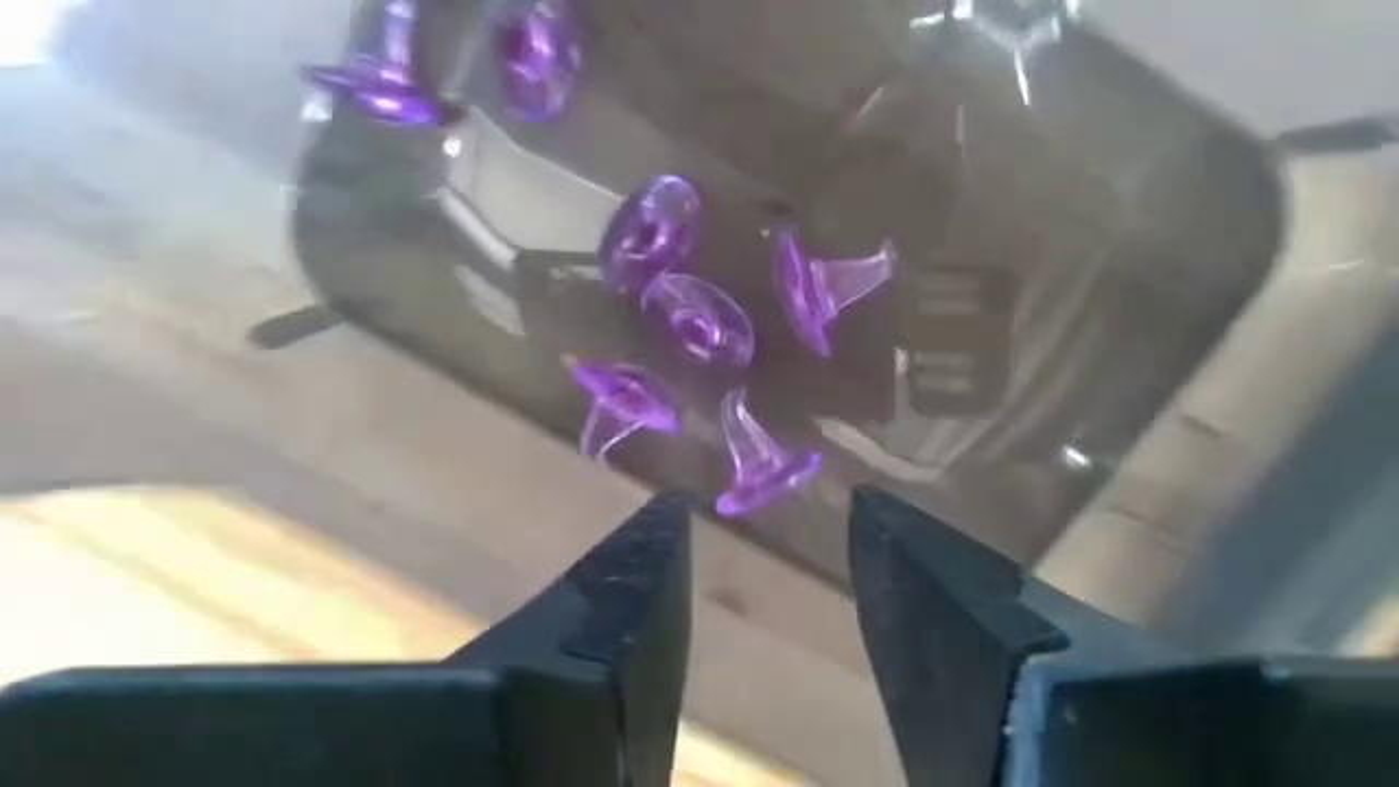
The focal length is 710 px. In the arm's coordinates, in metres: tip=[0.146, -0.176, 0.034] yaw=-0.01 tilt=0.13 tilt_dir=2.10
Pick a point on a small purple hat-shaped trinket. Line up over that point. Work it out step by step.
Small purple hat-shaped trinket: at (652, 228)
Where the gripper would land: (776, 428)
Error right in the image ≈ -0.025 m
Error up in the image ≈ 0.042 m
Image right, in the arm's axes = (cos(yaw), sin(yaw)) = (cos(-0.01), sin(-0.01)) = (1.000, -0.010)
Image up, in the arm's axes = (-sin(yaw), cos(yaw)) = (0.010, 1.000)
Move = error right · image right + error up · image up = -0.025 · (1.000, -0.010) + 0.042 · (0.010, 1.000) = (-0.025, 0.042) m
New position = tip + move = (0.146, -0.176) + (-0.025, 0.042) = (0.121, -0.134) m
Distance to move = √((-0.025)² + 0.042²) = 0.049 m
Lined up to begin with (within 0.02 m)? 0.049 ≥ 0.02, so no
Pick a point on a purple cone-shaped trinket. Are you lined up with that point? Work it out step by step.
Purple cone-shaped trinket: at (774, 471)
Where the gripper would land: (776, 428)
Error right in the image ≈ 0.000 m
Error up in the image ≈ -0.010 m
Image right, in the arm's axes = (cos(yaw), sin(yaw)) = (cos(-0.01), sin(-0.01)) = (1.000, -0.010)
Image up, in the arm's axes = (-sin(yaw), cos(yaw)) = (0.010, 1.000)
Move = error right · image right + error up · image up = 0.000 · (1.000, -0.010) + (-0.010) · (0.010, 1.000) = (0.000, -0.010) m
New position = tip + move = (0.146, -0.176) + (0.000, -0.010) = (0.146, -0.186) m
Distance to move = √(0.000² + (-0.010)²) = 0.010 m
Lined up (within 0.02 m)? 0.010 < 0.02, so yes
